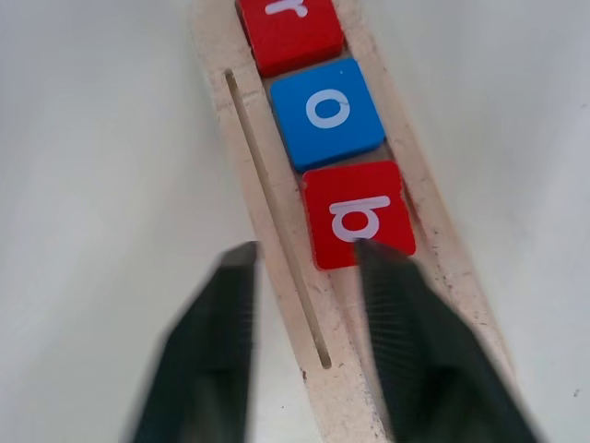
what is distance of the point at (525, 227) to the camera
Options: 3.5 cm | 12.5 cm | 6.6 cm | 1.8 cm
Answer:
12.5 cm
Where along the depth axis is the point at (247, 53), counting from the camera?
Options: 13.0 cm | 25.6 cm
Answer:
13.0 cm
Distance of the point at (246, 148) from the lens?
Options: 18.7 cm | 12.6 cm
Answer:
12.6 cm
How far is the point at (316, 298) located from the point at (521, 373)?
Options: 7.2 cm | 12.6 cm
Answer:
7.2 cm
Calculate the distance from the point at (525, 227) to the point at (246, 148).
Options: 7.1 cm | 10.1 cm
Answer:
10.1 cm
